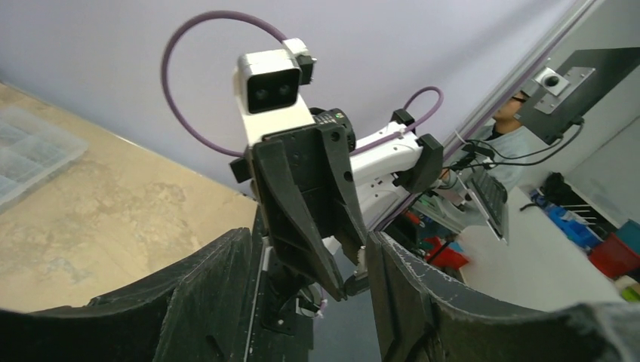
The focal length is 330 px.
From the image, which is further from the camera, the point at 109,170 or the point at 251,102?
the point at 109,170

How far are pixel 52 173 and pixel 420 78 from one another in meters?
0.733

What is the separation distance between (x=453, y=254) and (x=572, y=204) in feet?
3.292

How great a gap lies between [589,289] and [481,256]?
86.2cm

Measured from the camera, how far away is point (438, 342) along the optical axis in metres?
0.061

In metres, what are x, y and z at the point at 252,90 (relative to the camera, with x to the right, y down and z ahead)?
(-0.051, -0.066, 0.232)

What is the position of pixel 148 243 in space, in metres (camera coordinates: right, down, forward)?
(-0.318, 0.110, 0.585)

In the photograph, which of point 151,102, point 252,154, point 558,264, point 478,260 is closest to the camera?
point 252,154

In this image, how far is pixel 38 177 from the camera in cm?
51.7

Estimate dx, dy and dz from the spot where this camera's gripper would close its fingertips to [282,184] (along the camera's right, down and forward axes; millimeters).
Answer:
(-23, -23, 89)

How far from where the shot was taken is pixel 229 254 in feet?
0.378

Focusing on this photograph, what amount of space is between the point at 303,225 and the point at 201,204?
0.566 m

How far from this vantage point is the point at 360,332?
2.344 ft

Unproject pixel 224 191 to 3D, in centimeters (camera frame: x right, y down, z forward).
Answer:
(-24.9, 2.2, 81.3)

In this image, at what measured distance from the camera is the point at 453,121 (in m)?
0.791

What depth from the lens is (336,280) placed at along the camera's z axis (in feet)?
0.711

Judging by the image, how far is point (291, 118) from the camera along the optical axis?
0.263 m

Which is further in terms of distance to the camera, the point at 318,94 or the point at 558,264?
the point at 558,264

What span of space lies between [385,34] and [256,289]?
1.917 feet

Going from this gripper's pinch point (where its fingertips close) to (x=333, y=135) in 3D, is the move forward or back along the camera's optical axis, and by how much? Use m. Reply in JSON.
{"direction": "forward", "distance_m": 0.114}

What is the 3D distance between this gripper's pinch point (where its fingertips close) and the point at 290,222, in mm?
98

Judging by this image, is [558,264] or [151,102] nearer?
[151,102]

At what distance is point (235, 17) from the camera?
2.101ft

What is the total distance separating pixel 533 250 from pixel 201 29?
2815 millimetres

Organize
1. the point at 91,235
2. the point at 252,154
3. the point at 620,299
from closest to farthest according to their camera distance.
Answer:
1. the point at 252,154
2. the point at 91,235
3. the point at 620,299

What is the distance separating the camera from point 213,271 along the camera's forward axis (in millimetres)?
99

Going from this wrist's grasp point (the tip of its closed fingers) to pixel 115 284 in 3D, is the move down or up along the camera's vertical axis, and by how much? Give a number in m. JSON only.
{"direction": "down", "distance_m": 0.134}
